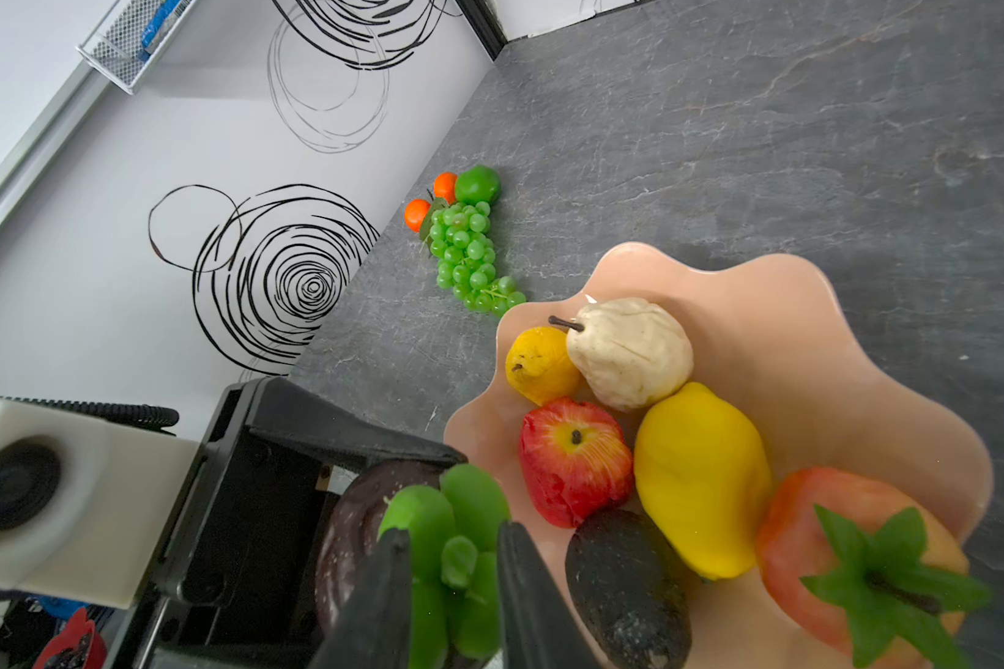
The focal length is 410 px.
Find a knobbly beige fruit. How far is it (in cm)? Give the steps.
Location: (631, 351)
Edges: (597, 302), (664, 398)
Span in pixels = sqrt((664 - 597)**2 + (398 - 302)**2) = 117 px
Real span ~ 6.2 cm
Distance = focal length * real span / span in pixels = 410 * 6.2 / 117 = 21.7 cm
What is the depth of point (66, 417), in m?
0.108
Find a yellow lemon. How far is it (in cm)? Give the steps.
Location: (701, 478)
Edges: (656, 523), (762, 440)
Span in pixels = sqrt((762 - 656)**2 + (523 - 440)**2) = 135 px
Real span ~ 6.5 cm
Distance = focal length * real span / span in pixels = 410 * 6.5 / 135 = 19.7 cm
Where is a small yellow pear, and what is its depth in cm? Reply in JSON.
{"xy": [539, 364], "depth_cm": 26.8}
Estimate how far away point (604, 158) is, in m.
0.436
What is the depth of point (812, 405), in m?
0.210
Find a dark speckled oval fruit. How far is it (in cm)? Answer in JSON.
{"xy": [628, 585], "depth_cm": 18.2}
